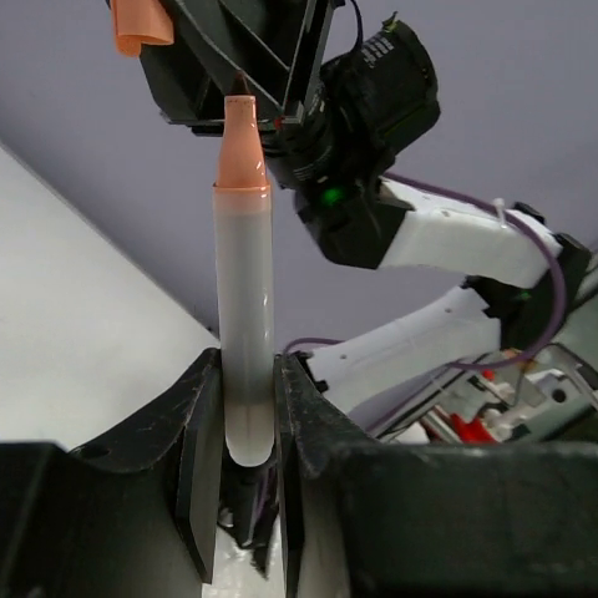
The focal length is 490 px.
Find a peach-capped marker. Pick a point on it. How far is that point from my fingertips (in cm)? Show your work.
Where the fingertips would meet: at (249, 359), depth ≈ 14.9 cm
Peach-capped marker: at (142, 21), depth ≈ 16.7 cm
Forward = object depth - fingertip depth = 16.7 - 14.9 = 1.8 cm
Right of the fingertips ≈ -3.8 cm
Down from the fingertips ≈ -11.4 cm
Total distance = sqrt(forward^2 + right^2 + down^2) = sqrt(1.8^2 + (-3.8)^2 + (-11.4)^2) = 12.2 cm
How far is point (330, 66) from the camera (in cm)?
30.9
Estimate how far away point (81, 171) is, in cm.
74.9
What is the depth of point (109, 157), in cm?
73.9
